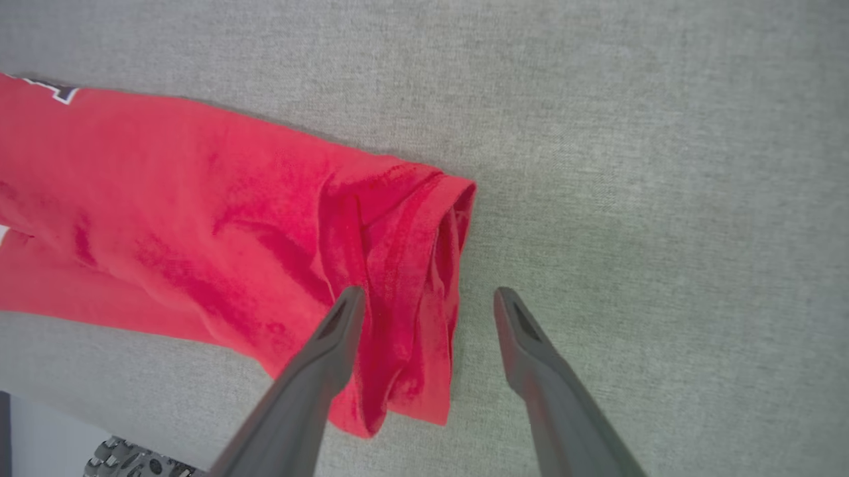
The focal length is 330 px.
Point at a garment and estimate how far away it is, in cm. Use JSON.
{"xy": [199, 220], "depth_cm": 16.7}
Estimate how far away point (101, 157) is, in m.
0.17
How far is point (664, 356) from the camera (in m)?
0.14
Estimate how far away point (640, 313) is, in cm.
13.7
